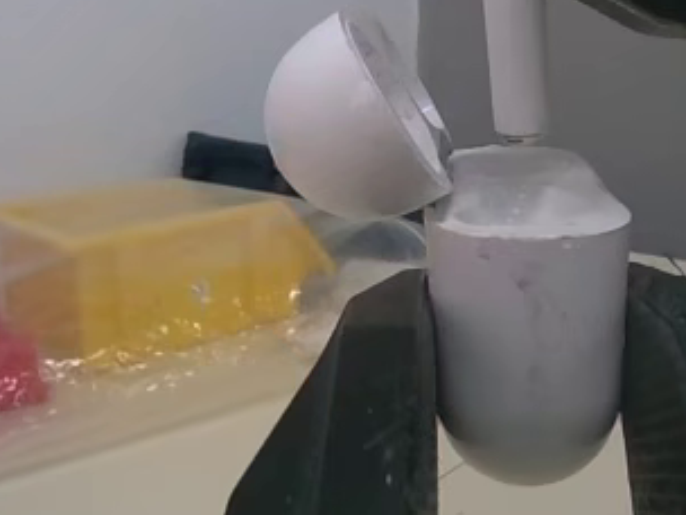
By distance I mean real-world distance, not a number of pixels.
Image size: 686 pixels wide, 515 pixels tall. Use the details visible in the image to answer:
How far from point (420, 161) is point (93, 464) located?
326 mm

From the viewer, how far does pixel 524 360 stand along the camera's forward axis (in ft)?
0.268

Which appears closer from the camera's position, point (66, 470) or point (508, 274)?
point (508, 274)

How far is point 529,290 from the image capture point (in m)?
0.080

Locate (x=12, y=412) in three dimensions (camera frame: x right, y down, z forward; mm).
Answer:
(-149, 70, 425)

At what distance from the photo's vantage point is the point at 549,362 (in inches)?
3.20

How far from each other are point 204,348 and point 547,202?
16.39 inches

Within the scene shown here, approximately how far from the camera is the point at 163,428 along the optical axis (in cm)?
41.5

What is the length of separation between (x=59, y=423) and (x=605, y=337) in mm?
366

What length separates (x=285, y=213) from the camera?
1.865 ft

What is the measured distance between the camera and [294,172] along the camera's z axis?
8.6 cm

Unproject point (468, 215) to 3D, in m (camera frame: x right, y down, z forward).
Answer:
(0.012, -0.004, 0.083)

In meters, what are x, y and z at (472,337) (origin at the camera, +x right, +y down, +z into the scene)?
(0.012, 0.008, 0.084)

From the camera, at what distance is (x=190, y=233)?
20.86 inches

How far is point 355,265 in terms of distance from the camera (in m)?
0.570

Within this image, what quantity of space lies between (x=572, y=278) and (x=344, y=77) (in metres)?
0.028

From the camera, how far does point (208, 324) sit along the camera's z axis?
51.5cm

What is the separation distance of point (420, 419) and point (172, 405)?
37.4cm

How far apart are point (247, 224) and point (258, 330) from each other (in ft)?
0.252
